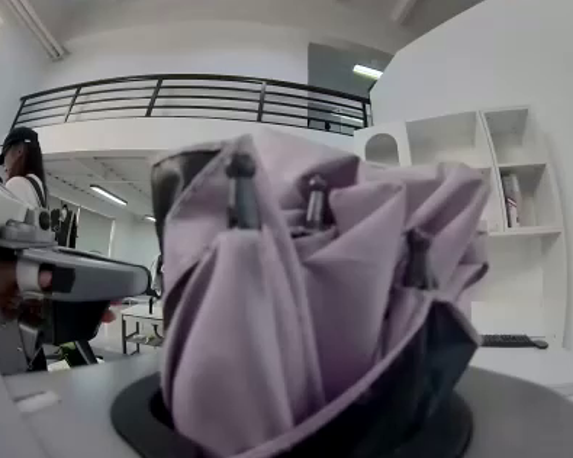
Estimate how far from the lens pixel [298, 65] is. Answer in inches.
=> about 117.4 inches
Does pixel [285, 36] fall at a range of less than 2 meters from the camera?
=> nope
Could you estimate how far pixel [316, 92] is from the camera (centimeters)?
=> about 288.7 centimeters
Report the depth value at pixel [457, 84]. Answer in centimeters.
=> about 124.9 centimeters
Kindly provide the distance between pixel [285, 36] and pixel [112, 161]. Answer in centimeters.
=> about 354.0 centimeters
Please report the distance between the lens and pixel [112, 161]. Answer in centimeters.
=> about 299.7 centimeters
